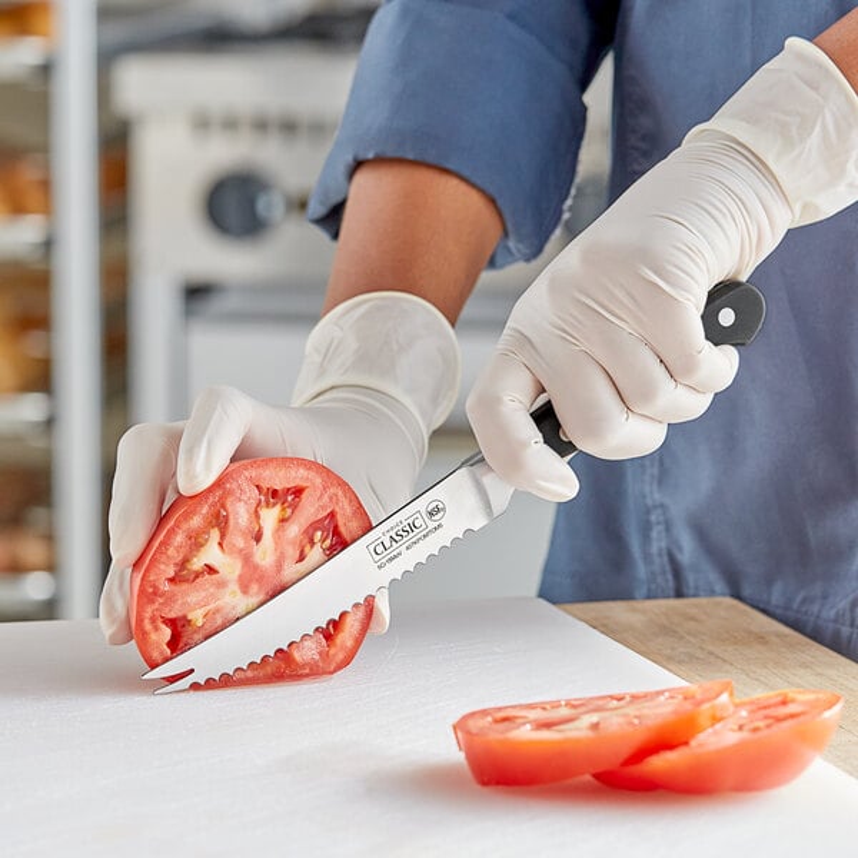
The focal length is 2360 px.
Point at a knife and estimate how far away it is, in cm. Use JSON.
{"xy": [409, 534], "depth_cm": 77.9}
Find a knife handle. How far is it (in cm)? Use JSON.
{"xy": [720, 329], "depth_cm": 77.3}
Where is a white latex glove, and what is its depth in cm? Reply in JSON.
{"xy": [325, 423], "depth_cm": 83.2}
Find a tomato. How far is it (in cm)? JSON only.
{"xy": [585, 731], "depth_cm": 67.2}
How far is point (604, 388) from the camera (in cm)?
77.2
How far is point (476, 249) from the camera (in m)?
0.91
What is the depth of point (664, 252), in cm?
75.8
